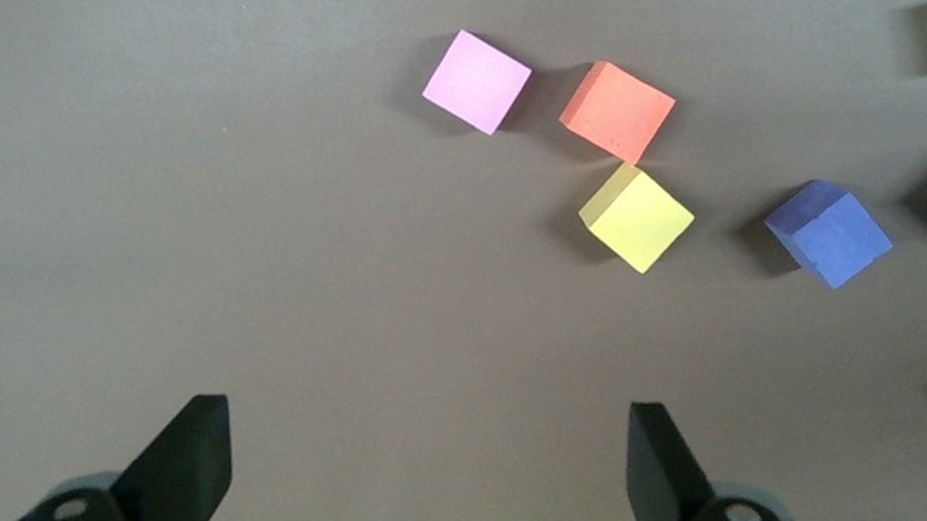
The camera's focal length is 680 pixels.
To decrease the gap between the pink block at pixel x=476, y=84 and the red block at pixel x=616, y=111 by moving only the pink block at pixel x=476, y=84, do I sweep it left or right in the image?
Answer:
Right
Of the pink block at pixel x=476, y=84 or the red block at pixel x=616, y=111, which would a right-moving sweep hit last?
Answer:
The red block
